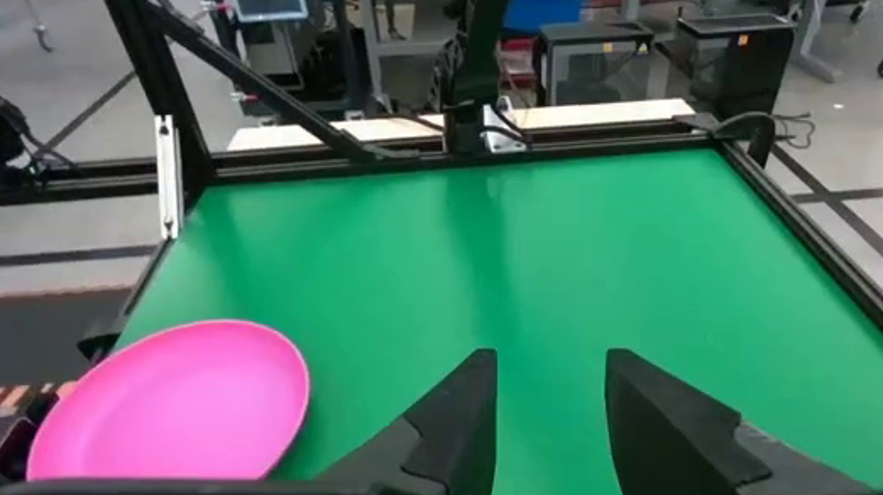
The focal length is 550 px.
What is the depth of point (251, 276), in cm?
58.8
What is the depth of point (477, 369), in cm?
9.4
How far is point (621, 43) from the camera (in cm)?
237.5
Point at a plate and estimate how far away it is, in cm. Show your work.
Location: (176, 397)
Edges: (57, 400), (308, 399)
Size in pixels = √((308 - 57)² + (400 - 399)²) = 251 px
True size ≈ 19.2 cm
Distance from the camera = focal length × true size / size in pixels = 550 × 19.2 / 251 = 42.1 cm
